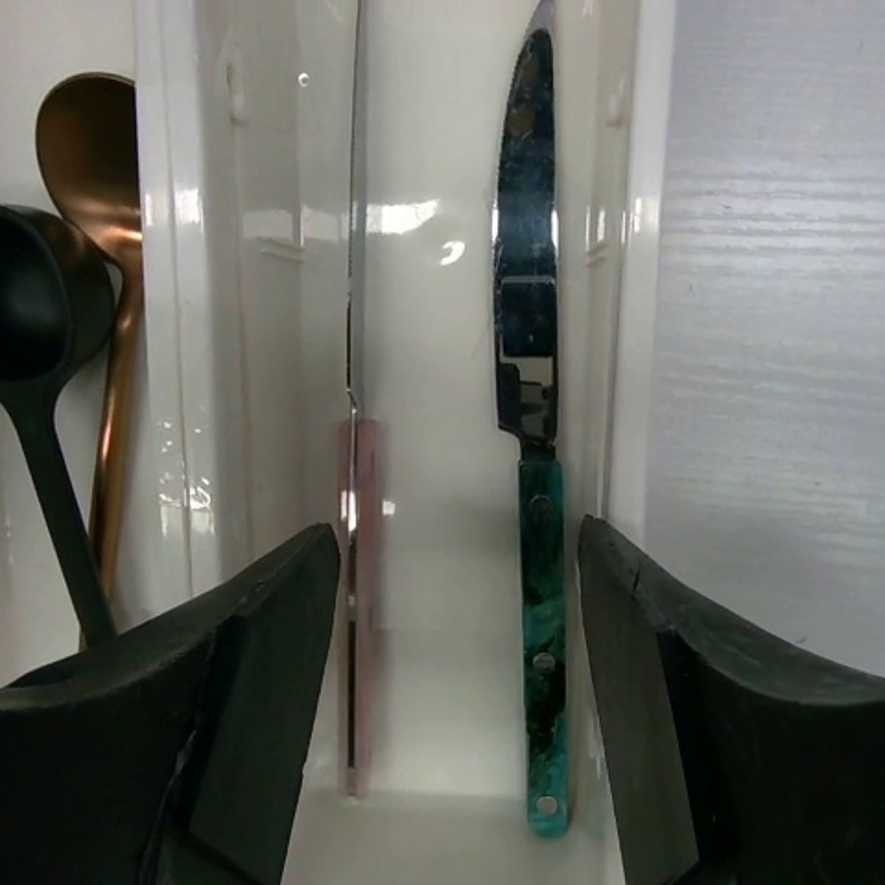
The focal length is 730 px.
> If a sideways scanning beam hits the teal-handled knife at (539, 646) after the black spoon at (2, 294), is it travelling toward the right or left?
Right
> Is the x-value of the teal-handled knife at (539, 646) larger than that of the black spoon at (2, 294) in the image?
Yes
> Which of the copper spoon at (93, 148) or the teal-handled knife at (539, 646) would a wiper moving downward from the image's top border reach sooner?
The copper spoon
> A graduated filter darkens the photo progressively toward its bottom edge. Which of the teal-handled knife at (539, 646) or the copper spoon at (93, 148) gets darkened more?
The teal-handled knife
> Would taping a card over the right half of the image leave the copper spoon at (93, 148) mostly uncovered?
Yes
